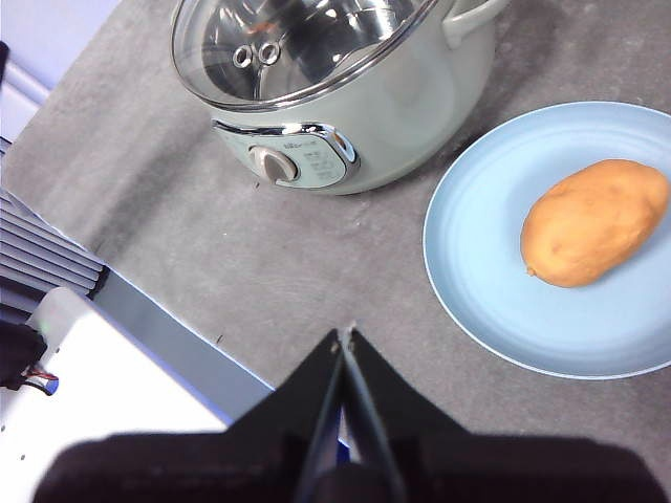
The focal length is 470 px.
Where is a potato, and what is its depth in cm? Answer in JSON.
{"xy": [590, 222], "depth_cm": 27.8}
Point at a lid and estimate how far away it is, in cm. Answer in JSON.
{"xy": [247, 55], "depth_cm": 42.3}
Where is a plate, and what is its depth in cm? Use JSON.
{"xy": [604, 329], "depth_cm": 30.3}
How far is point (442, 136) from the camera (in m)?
0.37
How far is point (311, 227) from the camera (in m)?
0.43
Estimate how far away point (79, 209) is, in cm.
58.6
